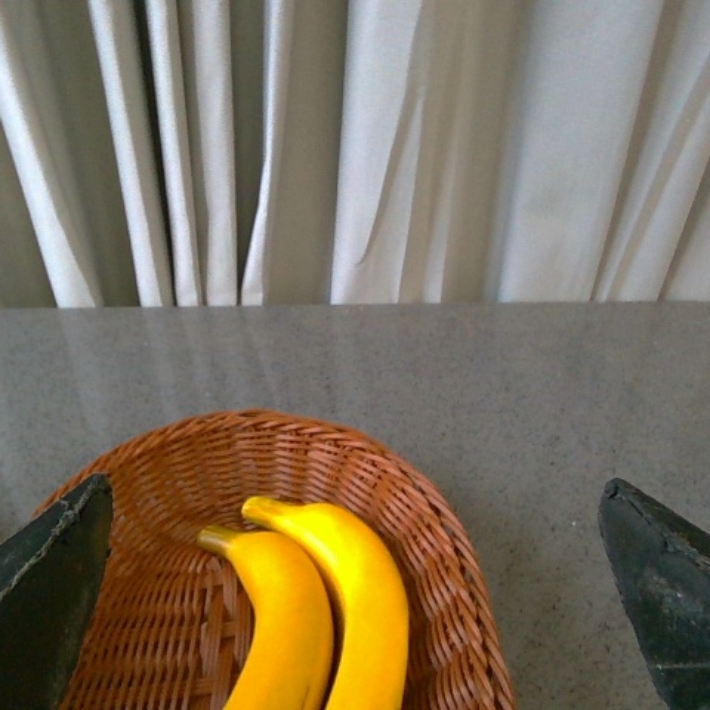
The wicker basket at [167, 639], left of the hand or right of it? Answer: left
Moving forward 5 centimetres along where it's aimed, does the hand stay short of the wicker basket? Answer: yes
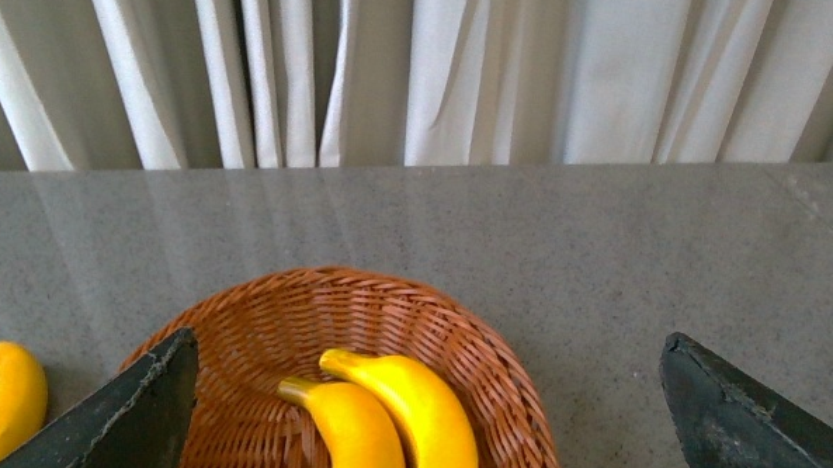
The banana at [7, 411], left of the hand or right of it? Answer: left
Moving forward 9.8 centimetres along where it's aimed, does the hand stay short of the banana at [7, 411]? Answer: yes
